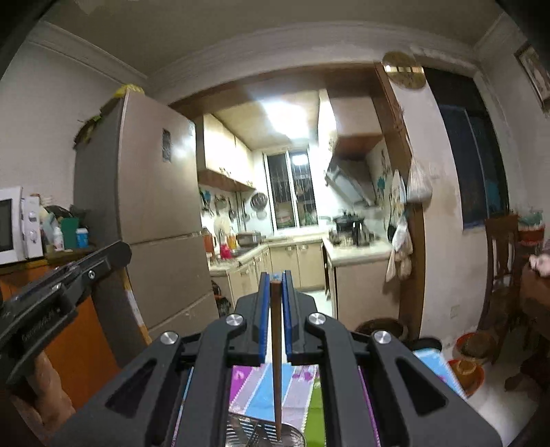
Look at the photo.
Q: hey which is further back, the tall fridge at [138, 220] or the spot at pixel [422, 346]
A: The spot at pixel [422, 346]
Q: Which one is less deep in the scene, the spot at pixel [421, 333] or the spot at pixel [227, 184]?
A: The spot at pixel [421, 333]
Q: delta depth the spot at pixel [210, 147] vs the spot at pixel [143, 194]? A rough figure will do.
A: 45 inches
